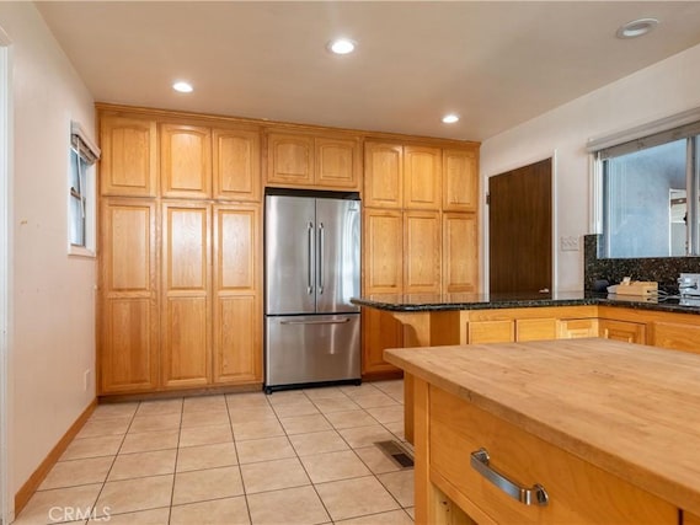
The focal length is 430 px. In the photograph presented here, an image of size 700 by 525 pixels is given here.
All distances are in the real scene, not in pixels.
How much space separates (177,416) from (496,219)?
3.39m

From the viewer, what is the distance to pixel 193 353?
3.63 metres

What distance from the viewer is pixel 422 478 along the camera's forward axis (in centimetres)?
94

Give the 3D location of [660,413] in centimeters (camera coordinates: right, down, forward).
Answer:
(45, 22, 63)

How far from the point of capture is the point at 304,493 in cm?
208

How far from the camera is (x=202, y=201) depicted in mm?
3679

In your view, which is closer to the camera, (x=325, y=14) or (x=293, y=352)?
(x=325, y=14)

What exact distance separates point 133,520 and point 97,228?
2.33 meters

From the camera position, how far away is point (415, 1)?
83.9 inches

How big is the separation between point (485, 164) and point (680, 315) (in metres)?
2.65

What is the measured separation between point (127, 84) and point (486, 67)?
2515 millimetres

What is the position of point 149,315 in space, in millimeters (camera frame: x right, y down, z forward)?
(-1670, 441, 3527)

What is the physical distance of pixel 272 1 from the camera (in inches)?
83.4

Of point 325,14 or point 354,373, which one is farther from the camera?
point 354,373

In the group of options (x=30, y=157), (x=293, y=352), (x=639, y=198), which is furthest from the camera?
(x=293, y=352)

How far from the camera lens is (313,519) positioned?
1865 mm

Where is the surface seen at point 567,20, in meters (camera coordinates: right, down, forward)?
(1.16, -1.29, 2.31)

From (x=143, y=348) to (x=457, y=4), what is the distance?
130 inches

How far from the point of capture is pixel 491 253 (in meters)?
4.42

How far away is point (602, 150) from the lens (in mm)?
3207

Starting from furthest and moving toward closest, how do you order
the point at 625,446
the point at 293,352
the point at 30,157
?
the point at 293,352, the point at 30,157, the point at 625,446

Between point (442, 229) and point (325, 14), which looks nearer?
point (325, 14)

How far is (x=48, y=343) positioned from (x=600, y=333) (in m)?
3.16
